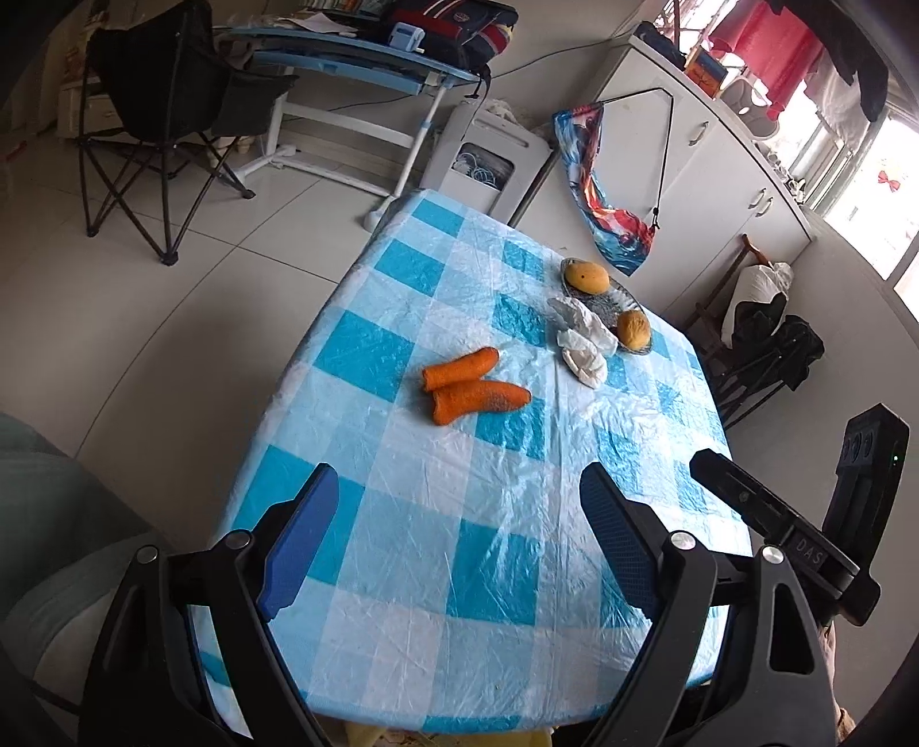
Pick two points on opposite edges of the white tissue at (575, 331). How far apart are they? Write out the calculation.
Physical span ≈ 8.9 cm
Opposite edges: (549, 298), (607, 371)
Span in pixels = √((607 − 549)² + (371 − 298)²) = 93 px
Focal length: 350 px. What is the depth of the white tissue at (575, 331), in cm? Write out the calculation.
Distance from the camera = focal length × physical span ÷ span in pixels = 350 × 8.9 ÷ 93 = 33.5 cm
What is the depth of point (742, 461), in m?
1.115
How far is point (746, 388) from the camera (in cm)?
100.0
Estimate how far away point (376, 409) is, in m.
0.204
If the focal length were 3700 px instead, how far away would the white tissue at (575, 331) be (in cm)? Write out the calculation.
Distance from the camera = focal length × physical span ÷ span in pixels = 3700 × 8.9 ÷ 93 = 354.1 cm
